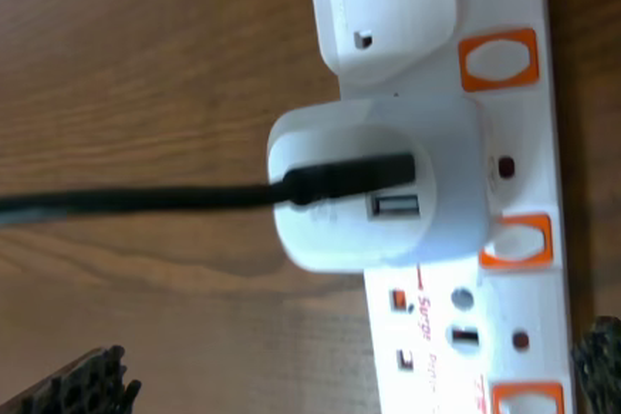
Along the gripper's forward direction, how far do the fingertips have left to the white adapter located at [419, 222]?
~0.033 meters.
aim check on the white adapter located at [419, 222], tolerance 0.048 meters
Yep.
